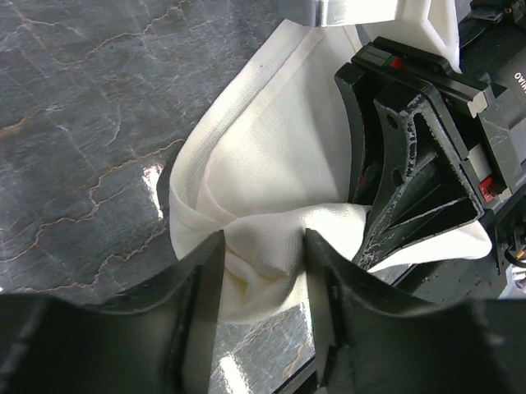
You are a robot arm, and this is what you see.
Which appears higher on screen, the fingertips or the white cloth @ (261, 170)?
the white cloth @ (261, 170)
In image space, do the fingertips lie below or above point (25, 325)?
above
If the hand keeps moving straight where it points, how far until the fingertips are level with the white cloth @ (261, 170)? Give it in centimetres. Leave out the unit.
4.8
